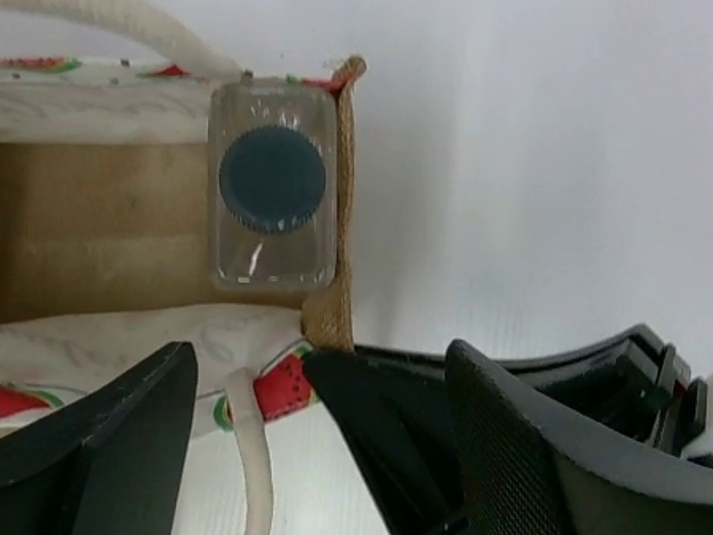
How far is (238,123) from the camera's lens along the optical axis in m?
0.22

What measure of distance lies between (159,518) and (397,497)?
0.12 meters

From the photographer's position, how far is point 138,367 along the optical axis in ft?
0.40

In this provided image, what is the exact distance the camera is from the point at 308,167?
8.01 inches

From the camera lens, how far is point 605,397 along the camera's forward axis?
0.587 feet

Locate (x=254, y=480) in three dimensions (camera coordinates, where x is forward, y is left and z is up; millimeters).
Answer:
(232, 39, -81)

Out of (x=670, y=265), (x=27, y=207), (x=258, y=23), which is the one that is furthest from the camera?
(x=670, y=265)

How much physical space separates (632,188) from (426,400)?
0.858 feet

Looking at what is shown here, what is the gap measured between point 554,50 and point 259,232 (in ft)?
0.92

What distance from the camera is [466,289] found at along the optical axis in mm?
392

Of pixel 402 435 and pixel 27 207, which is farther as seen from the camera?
pixel 27 207

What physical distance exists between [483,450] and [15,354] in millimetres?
228

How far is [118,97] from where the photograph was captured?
0.850 ft

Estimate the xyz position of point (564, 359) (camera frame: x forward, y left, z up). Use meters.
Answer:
(0.209, -0.068, -0.030)

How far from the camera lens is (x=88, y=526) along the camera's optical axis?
0.255ft

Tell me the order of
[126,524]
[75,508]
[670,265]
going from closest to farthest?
[75,508] < [126,524] < [670,265]

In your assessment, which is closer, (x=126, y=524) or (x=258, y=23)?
(x=126, y=524)

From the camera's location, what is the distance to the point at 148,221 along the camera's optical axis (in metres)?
0.36

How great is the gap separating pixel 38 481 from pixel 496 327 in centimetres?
34.9

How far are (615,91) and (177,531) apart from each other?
38.9 centimetres

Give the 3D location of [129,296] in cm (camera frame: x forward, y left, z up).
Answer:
(36.1, 13.6, -1.7)

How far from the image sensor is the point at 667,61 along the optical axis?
41.6cm

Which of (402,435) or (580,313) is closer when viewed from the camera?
(402,435)
